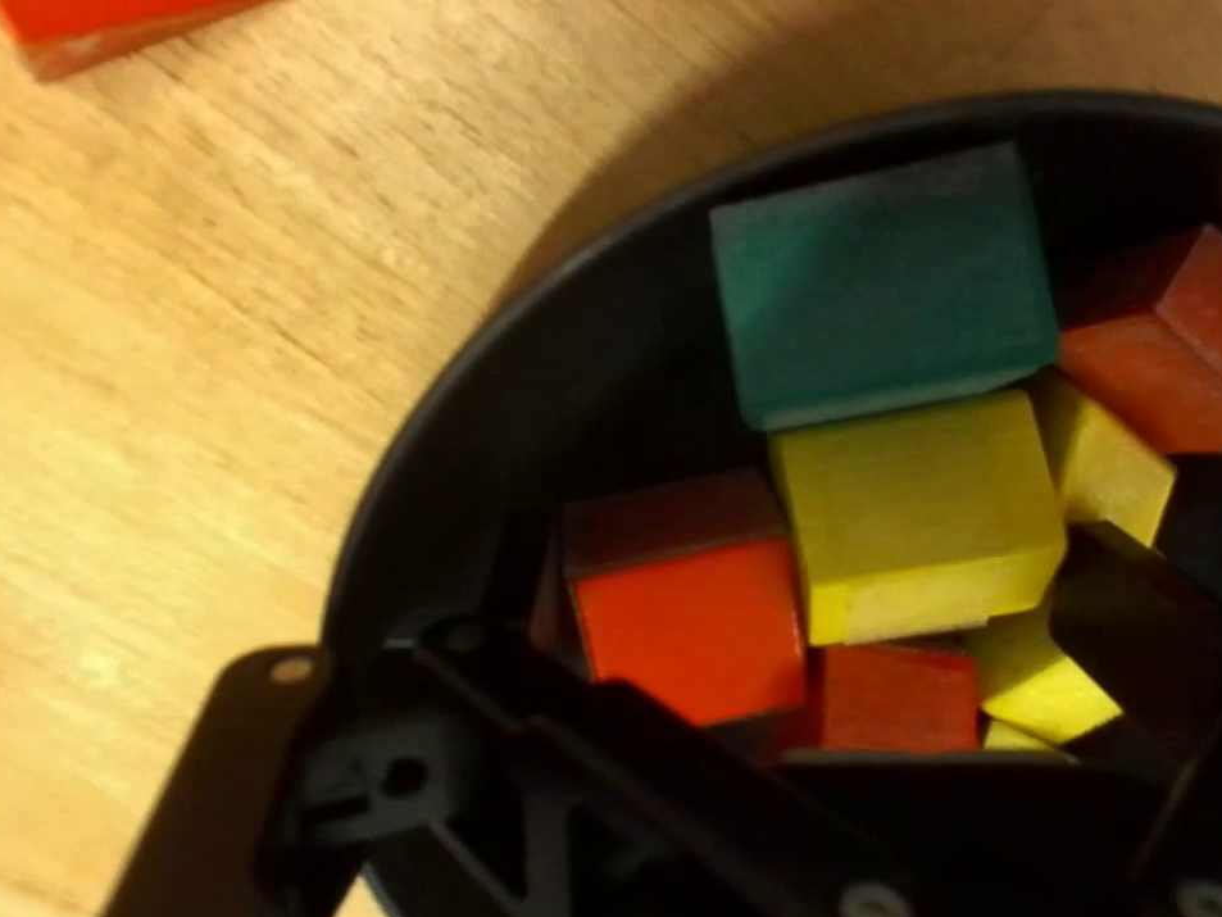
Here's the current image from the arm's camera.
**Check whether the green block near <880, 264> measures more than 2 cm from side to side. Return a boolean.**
true

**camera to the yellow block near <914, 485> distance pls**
around 14.5 cm

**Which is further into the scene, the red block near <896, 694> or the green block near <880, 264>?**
the red block

